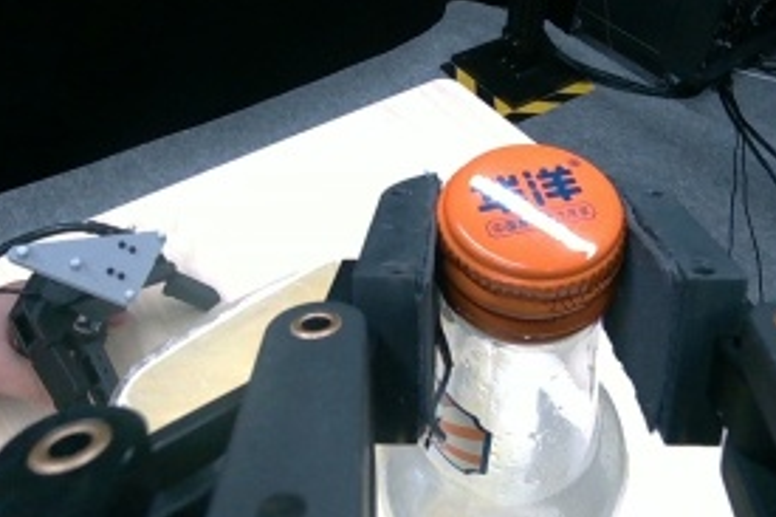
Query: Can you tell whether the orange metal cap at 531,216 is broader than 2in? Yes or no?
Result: No.
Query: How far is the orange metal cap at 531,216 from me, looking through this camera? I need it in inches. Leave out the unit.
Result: 3
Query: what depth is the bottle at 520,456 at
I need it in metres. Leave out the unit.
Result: 0.10
